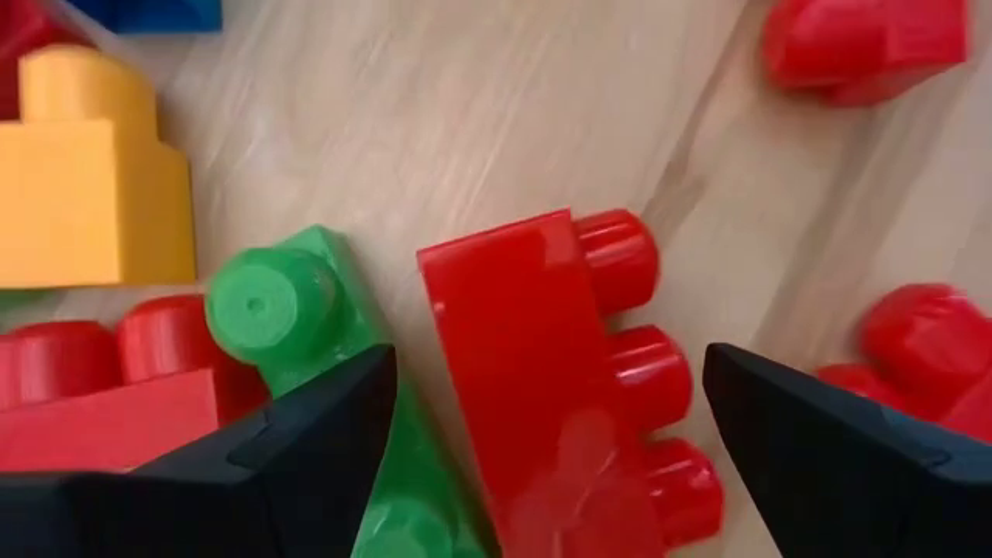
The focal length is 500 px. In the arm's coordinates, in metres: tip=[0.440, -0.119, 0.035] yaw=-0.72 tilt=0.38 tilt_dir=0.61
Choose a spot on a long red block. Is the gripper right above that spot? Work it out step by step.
Long red block: pixel (535, 372)
Where the gripper would land: (541, 367)
Offset right in the image ~ -0.001 m
Offset up in the image ~ -0.001 m
Image right, in the arm's axes = (cos(yaw), sin(yaw)) = (cos(-0.72), sin(-0.72)) = (0.752, -0.659)
Image up, in the arm's axes = (-sin(yaw), cos(yaw)) = (0.659, 0.752)
Move = offset right * image right + offset up * image up = -0.001 * (0.752, -0.659) + (-0.001) * (0.659, 0.752) = (-0.001, 0.000) m
Goal = tip + move = (0.440, -0.119) + (-0.001, 0.000) = (0.439, -0.119) m
Distance to move = sqrt((-0.001)**2 + 0.000**2) = 0.001 m
Lined up (within 0.02 m)? 0.001 < 0.02, so yes
